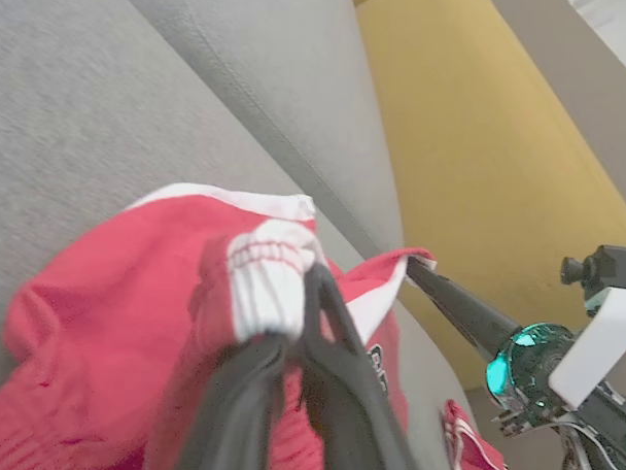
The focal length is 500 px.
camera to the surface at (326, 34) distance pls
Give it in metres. 0.806
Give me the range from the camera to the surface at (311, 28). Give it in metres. 0.737
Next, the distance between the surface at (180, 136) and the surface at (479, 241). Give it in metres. 0.670
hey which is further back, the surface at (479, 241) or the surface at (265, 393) surface at (479, 241)
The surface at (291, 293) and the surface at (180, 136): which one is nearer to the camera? surface at (291, 293)
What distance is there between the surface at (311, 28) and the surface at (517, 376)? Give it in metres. 0.602
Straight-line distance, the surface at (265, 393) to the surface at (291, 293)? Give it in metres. 0.018
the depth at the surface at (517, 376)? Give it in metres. 0.288
